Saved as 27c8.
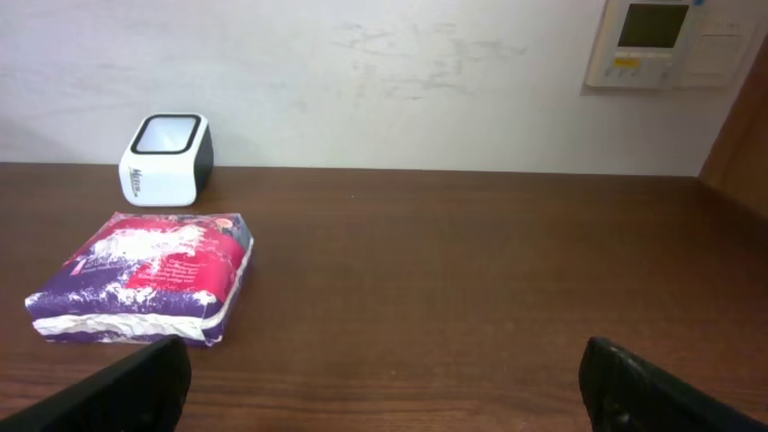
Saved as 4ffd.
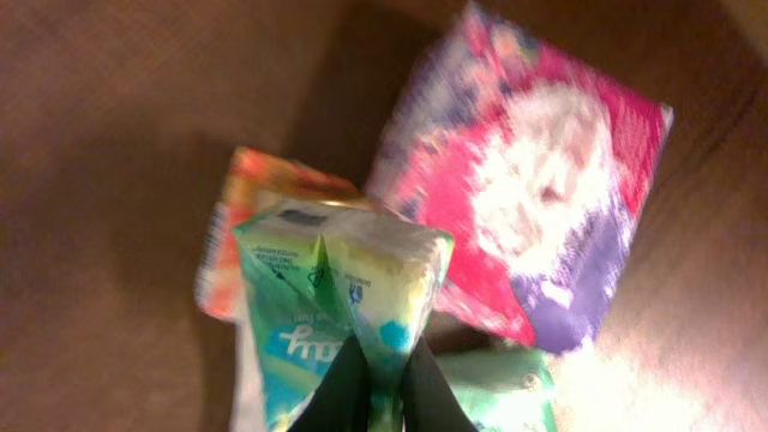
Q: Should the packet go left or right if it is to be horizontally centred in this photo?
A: Left
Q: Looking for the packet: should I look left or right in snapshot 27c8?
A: Left
